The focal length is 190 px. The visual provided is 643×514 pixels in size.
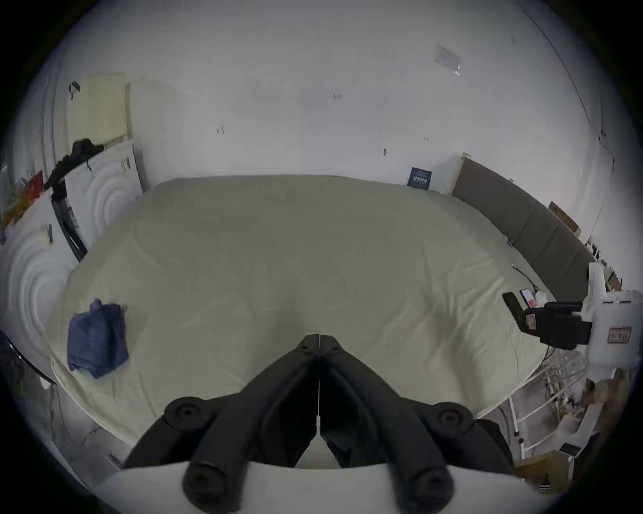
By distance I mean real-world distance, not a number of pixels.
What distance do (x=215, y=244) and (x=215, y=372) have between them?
34.5 centimetres

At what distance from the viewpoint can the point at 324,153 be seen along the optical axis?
39.29 inches

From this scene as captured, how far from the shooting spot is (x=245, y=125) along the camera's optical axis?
831mm

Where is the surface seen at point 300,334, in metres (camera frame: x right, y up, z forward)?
(-0.038, -0.139, 0.325)

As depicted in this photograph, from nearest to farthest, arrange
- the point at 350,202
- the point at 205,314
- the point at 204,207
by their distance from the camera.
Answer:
the point at 205,314 → the point at 204,207 → the point at 350,202

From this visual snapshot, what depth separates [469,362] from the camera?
289 mm

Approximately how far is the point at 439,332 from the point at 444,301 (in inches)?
3.87

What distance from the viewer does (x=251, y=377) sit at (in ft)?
0.834

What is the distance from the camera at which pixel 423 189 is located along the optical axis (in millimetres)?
1138

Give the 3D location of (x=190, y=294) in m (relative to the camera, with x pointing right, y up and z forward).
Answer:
(-0.288, -0.081, 0.346)

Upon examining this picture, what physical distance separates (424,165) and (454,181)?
0.273 m

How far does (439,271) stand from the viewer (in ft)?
1.611

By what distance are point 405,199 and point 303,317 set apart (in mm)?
814

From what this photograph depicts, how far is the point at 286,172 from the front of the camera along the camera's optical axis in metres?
1.051

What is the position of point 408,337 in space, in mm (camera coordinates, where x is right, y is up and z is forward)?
(175, -161, 338)

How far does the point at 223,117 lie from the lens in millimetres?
774

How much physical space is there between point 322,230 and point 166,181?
1.106 m

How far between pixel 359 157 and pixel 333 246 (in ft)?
2.593

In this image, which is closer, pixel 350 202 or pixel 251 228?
pixel 251 228

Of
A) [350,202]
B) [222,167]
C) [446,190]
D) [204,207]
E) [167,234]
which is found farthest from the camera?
[446,190]

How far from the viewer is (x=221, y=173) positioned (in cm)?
99.2

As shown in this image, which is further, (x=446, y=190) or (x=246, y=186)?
(x=446, y=190)

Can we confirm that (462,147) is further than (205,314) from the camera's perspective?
Yes
